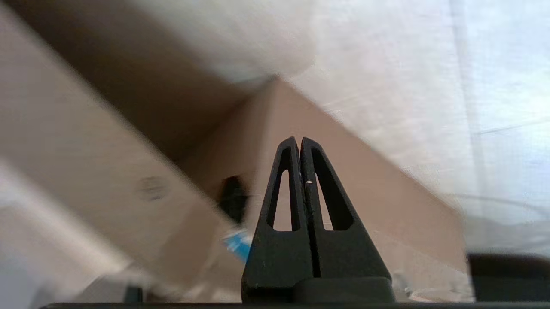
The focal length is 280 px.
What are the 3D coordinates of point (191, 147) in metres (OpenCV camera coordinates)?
(-0.094, -0.009, 0.308)

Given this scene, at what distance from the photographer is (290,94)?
219 millimetres

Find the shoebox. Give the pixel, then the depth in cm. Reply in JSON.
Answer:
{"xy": [365, 180], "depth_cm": 23.3}

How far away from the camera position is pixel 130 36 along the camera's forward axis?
0.203m

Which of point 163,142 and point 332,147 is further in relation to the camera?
point 163,142

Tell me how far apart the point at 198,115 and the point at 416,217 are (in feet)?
0.772

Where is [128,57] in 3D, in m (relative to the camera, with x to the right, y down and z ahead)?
(-0.118, -0.080, 0.219)

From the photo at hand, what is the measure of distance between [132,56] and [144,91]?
0.122 ft

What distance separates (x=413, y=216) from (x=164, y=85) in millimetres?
262

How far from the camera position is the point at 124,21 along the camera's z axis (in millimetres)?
194

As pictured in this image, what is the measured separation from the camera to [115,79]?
23.8cm

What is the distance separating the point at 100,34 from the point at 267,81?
5.14 inches

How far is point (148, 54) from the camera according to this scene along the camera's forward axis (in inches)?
8.44

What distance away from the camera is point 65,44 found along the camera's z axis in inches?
8.45

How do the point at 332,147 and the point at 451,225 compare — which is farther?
the point at 451,225

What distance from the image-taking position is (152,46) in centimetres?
20.8

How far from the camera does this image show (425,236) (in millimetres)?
266
